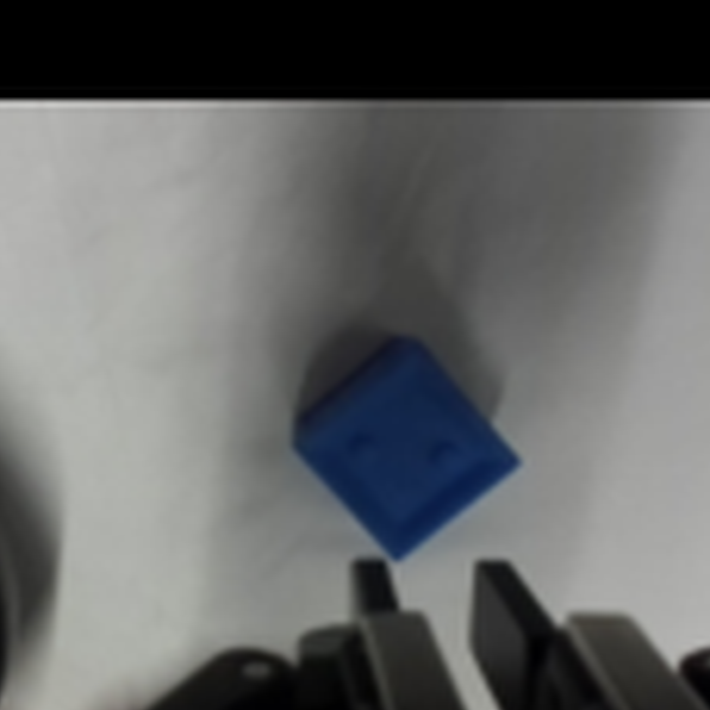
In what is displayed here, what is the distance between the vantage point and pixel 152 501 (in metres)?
0.297

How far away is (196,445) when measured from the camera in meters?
0.297

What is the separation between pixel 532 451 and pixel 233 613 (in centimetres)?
14.0

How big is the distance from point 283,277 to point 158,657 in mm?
167

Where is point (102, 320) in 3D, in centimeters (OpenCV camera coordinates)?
(-9.8, -1.3, 29.2)

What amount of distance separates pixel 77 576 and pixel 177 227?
14.7 centimetres

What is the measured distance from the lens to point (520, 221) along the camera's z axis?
0.303m

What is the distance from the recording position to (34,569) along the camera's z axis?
29.4cm

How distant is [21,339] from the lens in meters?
0.290

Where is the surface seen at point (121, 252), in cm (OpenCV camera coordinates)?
(-8.9, -3.9, 29.1)

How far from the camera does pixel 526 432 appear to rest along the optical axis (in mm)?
308

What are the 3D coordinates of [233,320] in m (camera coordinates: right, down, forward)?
(-0.047, -0.013, 0.296)

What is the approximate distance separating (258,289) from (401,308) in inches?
2.18

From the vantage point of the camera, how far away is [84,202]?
289 millimetres

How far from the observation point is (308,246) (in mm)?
297

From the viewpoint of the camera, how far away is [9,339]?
289 millimetres

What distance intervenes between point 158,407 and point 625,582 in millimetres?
206

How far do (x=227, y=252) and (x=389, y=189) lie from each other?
0.211ft
